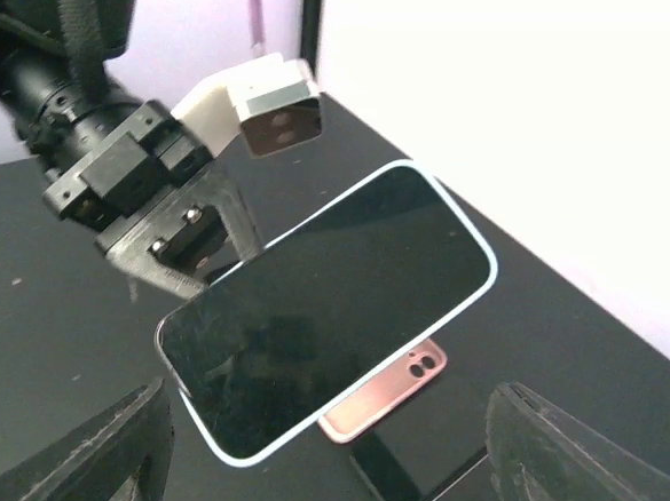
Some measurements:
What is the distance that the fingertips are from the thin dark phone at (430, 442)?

~35.7 cm

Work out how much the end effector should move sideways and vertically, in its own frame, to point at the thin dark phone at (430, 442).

9.6 cm right, then 26.3 cm down

